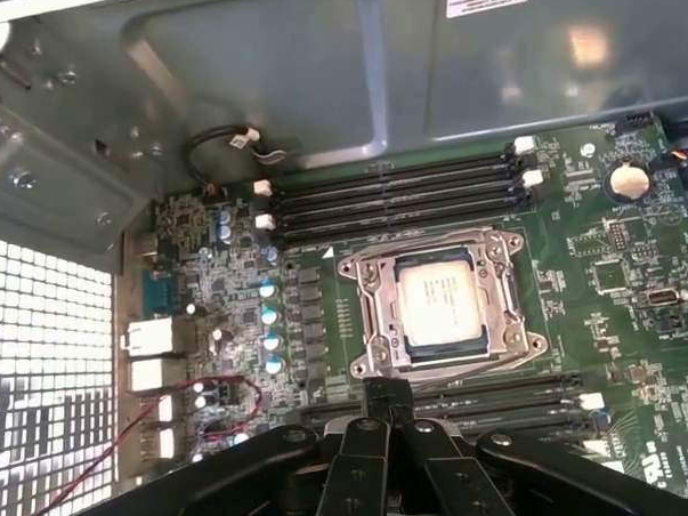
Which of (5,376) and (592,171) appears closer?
(5,376)

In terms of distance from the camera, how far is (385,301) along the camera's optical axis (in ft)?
0.790

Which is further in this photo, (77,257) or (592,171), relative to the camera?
(592,171)

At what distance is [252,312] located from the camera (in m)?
0.254

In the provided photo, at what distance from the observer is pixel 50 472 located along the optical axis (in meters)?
0.175

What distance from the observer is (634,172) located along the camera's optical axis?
0.788 ft

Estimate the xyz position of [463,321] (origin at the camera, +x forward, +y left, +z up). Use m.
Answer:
(0.232, -0.062, -0.033)

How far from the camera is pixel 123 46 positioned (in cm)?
16.1

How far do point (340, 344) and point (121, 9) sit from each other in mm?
176

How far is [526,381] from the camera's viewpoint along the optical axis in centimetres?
22.5

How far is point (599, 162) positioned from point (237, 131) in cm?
19.8

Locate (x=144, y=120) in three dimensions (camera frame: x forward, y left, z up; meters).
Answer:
(0.205, 0.091, 0.062)

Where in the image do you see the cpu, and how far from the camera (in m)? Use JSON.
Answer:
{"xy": [442, 301], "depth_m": 0.236}

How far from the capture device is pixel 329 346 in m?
0.245

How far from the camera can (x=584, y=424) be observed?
20.8 centimetres

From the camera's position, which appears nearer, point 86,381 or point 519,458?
point 519,458

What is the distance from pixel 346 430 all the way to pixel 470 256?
148mm

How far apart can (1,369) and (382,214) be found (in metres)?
0.184
